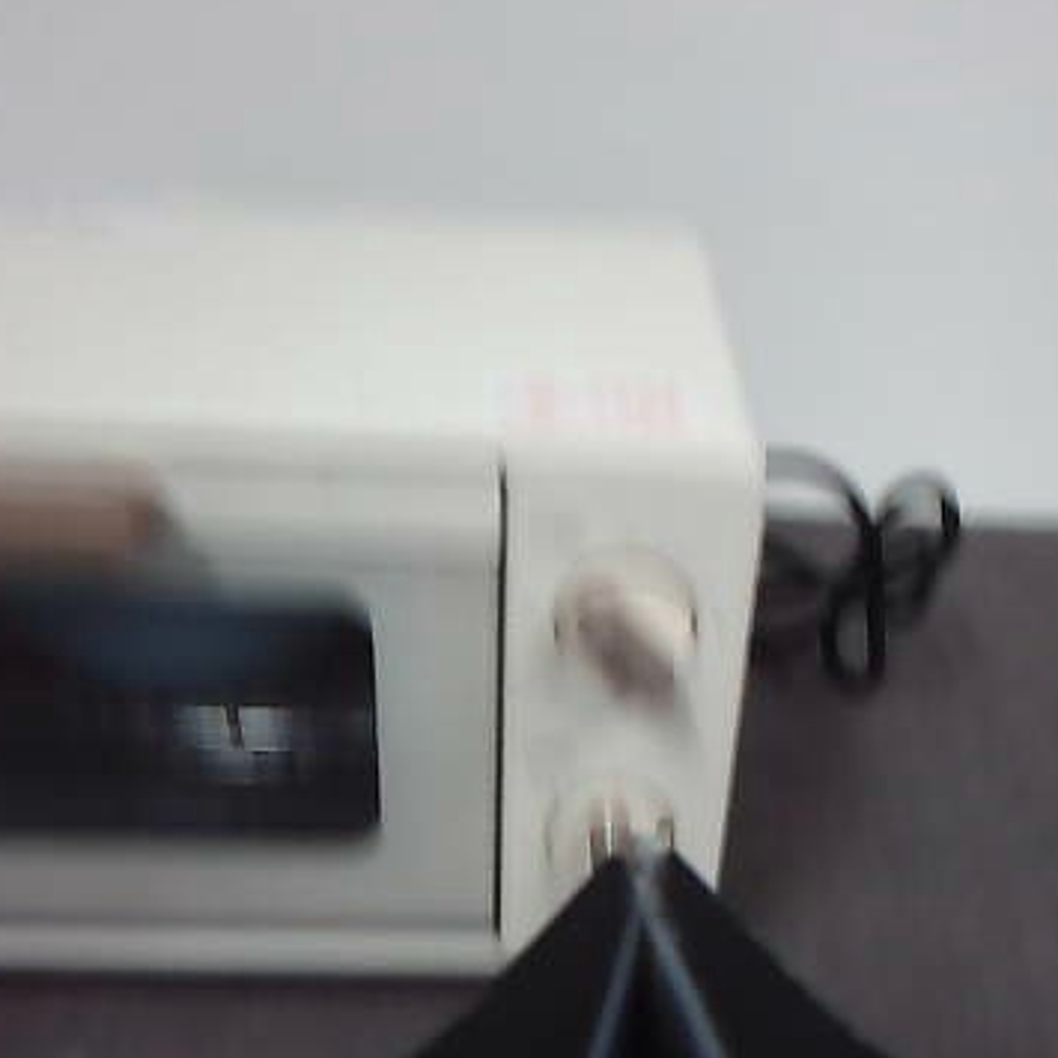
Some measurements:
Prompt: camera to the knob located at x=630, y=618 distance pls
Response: ~341 millimetres

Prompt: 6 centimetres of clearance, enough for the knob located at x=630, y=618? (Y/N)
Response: Y

